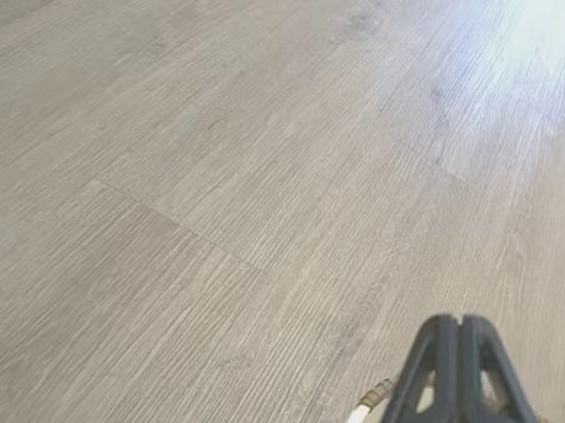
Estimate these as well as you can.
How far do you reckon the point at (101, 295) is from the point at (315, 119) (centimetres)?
36.4

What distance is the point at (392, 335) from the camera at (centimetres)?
63.6

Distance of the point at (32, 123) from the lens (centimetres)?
69.5

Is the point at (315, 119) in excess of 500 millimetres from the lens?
Yes.

